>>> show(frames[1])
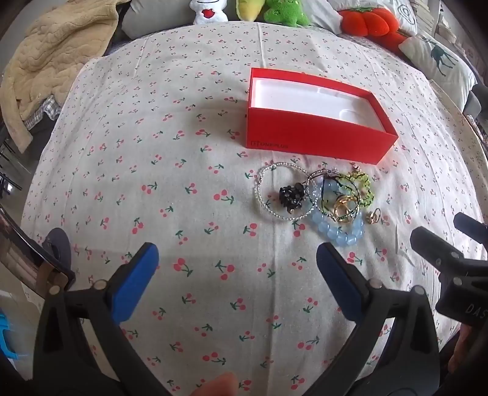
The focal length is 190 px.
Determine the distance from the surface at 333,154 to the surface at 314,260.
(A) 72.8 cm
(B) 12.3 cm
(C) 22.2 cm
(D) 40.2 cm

(B) 12.3 cm

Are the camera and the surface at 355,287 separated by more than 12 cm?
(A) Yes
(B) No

(B) No

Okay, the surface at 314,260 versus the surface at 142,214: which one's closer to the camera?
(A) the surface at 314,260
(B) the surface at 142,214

(A) the surface at 314,260

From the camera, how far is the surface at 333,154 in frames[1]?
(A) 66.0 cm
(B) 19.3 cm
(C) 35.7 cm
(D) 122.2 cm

(B) 19.3 cm

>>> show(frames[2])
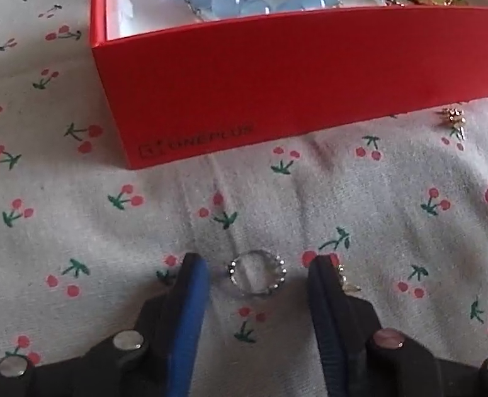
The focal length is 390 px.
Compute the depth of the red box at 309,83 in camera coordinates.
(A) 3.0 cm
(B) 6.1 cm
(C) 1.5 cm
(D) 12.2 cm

(D) 12.2 cm

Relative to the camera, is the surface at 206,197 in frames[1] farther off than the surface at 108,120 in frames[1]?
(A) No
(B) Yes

(A) No

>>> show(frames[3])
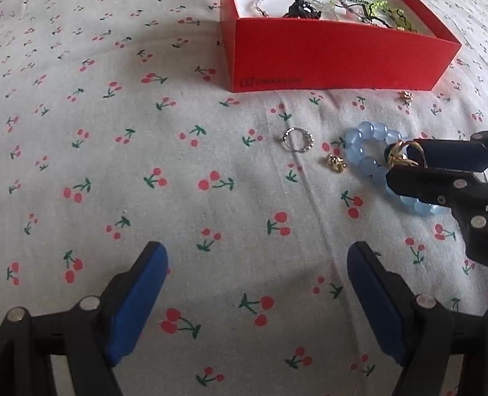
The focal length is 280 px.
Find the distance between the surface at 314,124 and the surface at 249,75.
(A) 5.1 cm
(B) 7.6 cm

(A) 5.1 cm

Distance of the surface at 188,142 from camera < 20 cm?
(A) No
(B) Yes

(B) Yes

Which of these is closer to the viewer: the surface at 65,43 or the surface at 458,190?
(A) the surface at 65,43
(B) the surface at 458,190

(B) the surface at 458,190

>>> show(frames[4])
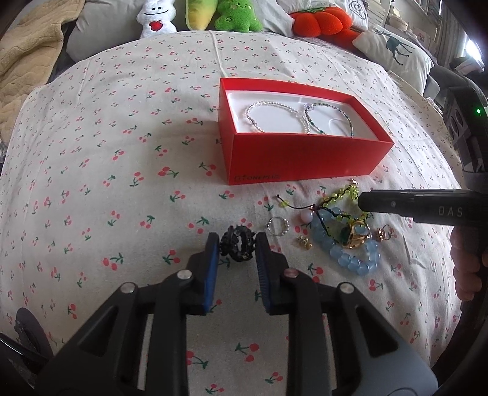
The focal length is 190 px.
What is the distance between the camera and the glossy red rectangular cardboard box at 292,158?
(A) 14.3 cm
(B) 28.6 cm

(A) 14.3 cm

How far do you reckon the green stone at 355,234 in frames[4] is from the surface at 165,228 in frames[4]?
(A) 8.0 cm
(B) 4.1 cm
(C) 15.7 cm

(C) 15.7 cm

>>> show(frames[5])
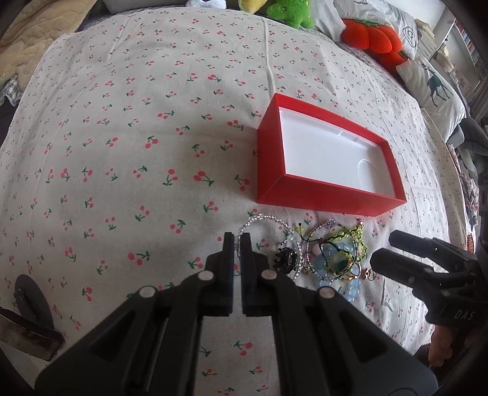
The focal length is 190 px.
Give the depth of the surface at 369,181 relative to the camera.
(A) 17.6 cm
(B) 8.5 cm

(A) 17.6 cm

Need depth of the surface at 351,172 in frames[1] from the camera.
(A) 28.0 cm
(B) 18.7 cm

(B) 18.7 cm

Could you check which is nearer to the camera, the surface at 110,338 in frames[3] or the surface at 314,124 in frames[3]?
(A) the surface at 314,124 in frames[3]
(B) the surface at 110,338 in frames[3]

(B) the surface at 110,338 in frames[3]

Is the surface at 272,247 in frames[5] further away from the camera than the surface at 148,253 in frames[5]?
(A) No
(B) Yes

(B) Yes

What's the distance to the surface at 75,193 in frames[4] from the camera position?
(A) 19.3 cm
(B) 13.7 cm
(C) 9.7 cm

(B) 13.7 cm

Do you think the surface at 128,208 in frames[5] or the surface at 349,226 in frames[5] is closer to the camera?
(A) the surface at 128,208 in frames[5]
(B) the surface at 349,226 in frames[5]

(A) the surface at 128,208 in frames[5]

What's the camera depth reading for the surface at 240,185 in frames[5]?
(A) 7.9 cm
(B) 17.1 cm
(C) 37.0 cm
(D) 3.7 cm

(B) 17.1 cm

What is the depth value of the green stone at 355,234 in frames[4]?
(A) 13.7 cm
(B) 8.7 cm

(A) 13.7 cm

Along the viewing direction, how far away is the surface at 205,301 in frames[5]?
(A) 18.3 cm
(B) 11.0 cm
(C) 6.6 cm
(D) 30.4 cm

(C) 6.6 cm

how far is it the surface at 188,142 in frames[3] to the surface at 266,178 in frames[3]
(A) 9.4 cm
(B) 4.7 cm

(B) 4.7 cm

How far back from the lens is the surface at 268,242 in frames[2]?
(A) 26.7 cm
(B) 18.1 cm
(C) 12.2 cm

(C) 12.2 cm

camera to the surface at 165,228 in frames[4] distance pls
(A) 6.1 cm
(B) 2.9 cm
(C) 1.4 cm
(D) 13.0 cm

(D) 13.0 cm

